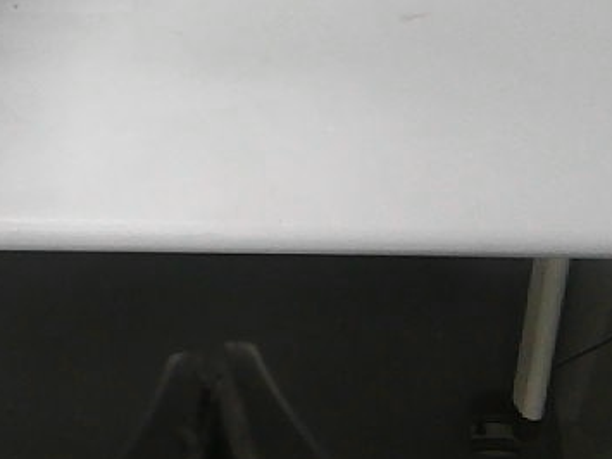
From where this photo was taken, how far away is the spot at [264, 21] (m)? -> Approximately 0.438 metres
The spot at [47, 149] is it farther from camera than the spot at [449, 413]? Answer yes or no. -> No
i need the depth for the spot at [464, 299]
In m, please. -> Approximately 1.192 metres
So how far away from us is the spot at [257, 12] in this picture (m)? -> Approximately 0.439 metres
